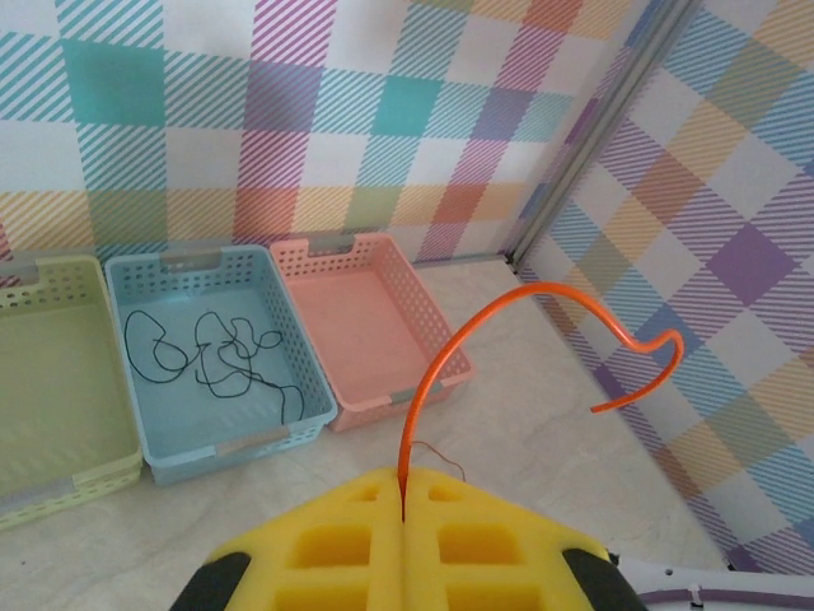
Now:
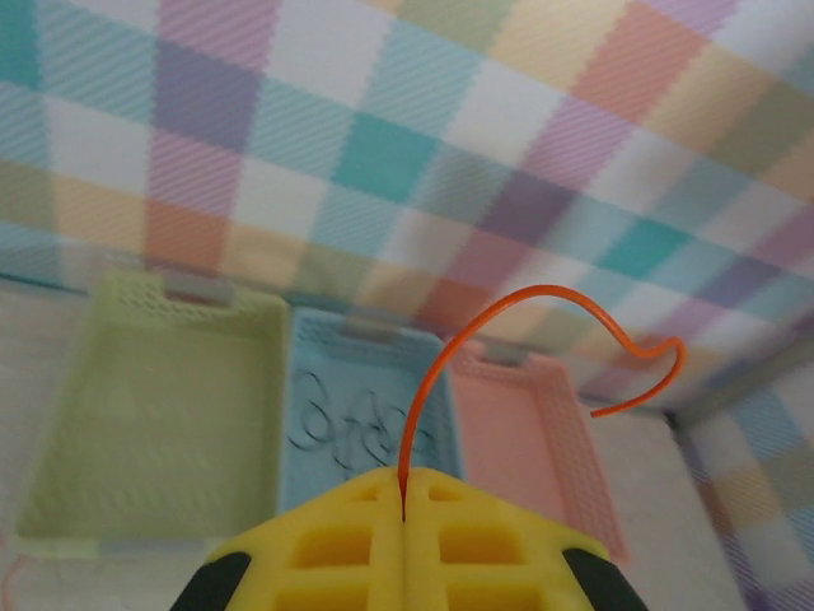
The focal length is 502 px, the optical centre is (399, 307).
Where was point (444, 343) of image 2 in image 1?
[268, 249]
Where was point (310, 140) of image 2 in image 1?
[28, 82]
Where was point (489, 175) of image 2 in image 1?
[228, 72]
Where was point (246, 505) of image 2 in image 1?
[118, 446]
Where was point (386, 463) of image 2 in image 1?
[247, 370]
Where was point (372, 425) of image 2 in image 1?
[226, 342]
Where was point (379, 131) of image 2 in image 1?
[96, 55]
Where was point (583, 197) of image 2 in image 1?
[328, 71]
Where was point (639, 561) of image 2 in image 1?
[497, 374]
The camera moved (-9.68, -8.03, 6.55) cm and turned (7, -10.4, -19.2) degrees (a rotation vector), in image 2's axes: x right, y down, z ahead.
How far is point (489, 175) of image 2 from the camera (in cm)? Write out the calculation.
Match in image 1: (228, 72)
Lens distortion: small
With the camera's turn undone = (228, 72) rotated by (-7, 10.4, 19.2) degrees = (398, 123)
Shift in x = 398 − 489 = -91 px
Pixels from centre = 398 − 399 = -1 px
Depth = (focal length × move right − pixels from centre × move ahead) / shift = (502 × (-9.68) − (-1) × 6.55) / (-91) = (-4859.36 − (-6.55)) / (-91) = -4852.81 / (-91) = 53.3 cm
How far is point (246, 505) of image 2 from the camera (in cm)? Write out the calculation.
Match in image 1: (118, 446)
Lens distortion: small
With the camera's turn undone = (118, 446) rotated by (-7, 10.4, 19.2) degrees = (183, 417)
Shift in y = 417 − 505 = -88 px
Pixels from centre = 417 − 307 = 110 px
Depth = (focal length × move down − pixels from centre × move ahead) / shift = (502 × (-8.03) − 110 × 6.55) / (-88) = (-4031.06 − 720.5) / (-88) = -4751.56 / (-88) = 54.0 cm
